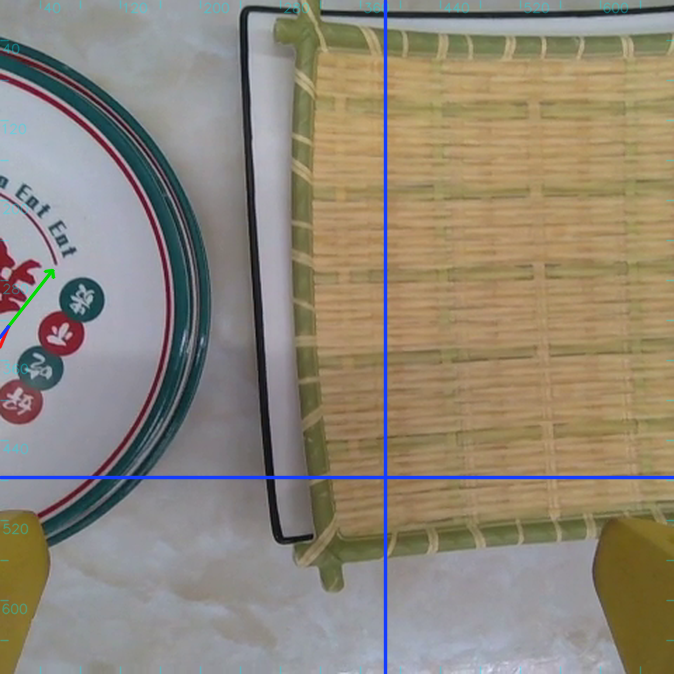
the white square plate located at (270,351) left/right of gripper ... left
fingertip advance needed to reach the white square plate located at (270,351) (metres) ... 0.129
